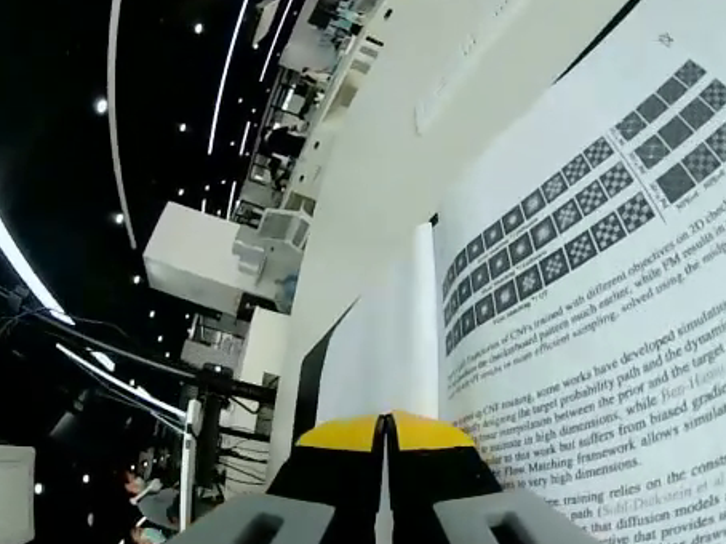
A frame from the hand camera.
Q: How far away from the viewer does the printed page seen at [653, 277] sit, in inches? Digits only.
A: 2.1
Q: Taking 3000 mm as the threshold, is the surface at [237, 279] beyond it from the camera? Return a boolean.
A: True
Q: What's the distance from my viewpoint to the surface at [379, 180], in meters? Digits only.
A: 0.324
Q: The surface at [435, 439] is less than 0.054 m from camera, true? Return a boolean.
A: False
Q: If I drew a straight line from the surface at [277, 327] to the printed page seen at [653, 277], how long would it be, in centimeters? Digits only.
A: 201.0
